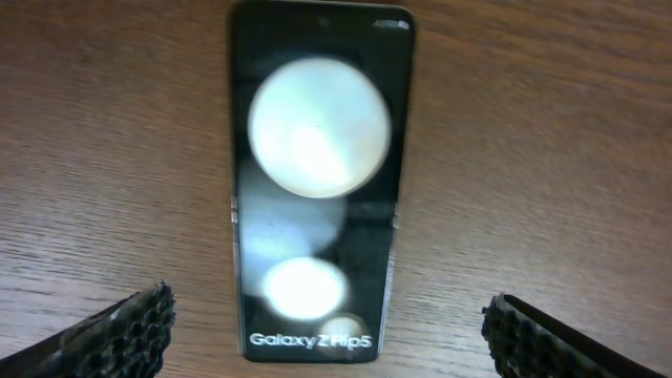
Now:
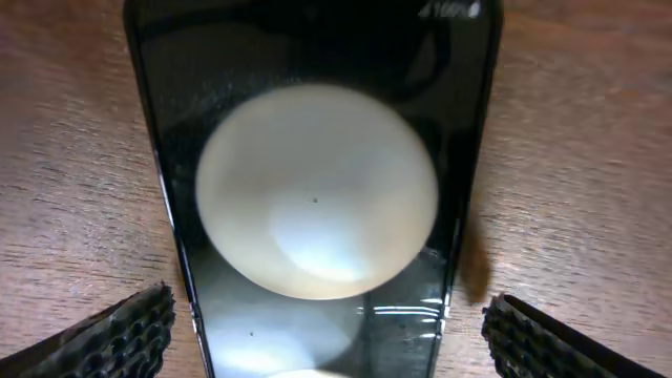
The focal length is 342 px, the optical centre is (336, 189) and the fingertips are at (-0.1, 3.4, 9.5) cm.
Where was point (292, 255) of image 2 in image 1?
[301, 163]
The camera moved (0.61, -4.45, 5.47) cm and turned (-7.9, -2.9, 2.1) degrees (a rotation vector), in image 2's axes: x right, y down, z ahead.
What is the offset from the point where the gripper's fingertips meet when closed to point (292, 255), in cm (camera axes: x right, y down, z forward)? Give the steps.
Same point in image 1: (301, 163)
Lens distortion: small
Corrected for the turn = (301, 163) rotated by (7.9, 2.9, -2.1) degrees = (316, 116)
Shift in y = 116 - 255 = -139 px
Pixels from centre = 116 - 189 = -73 px
Depth = (focal length × move down - pixels from centre × move ahead) / shift = (342 × (-4.45) - (-73) × 5.47) / (-139) = (-1521.9 - (-399.31)) / (-139) = -1122.59 / (-139) = 8.1 cm
Right of the camera = (x - centre x) × depth / focal length = (292 - 336) × 8.1 / 342 = -1.0 cm
Down from the camera = (y - centre y) × depth / focal length = (255 - 189) × 8.1 / 342 = 1.6 cm
From the fingertips = (right, down, depth) - fingertips = (-1.0, 1.6, 8.1) - (-0.1, 3.4, 9.5) = (-0.9, -1.8, -1.4) cm
Between the fingers? no
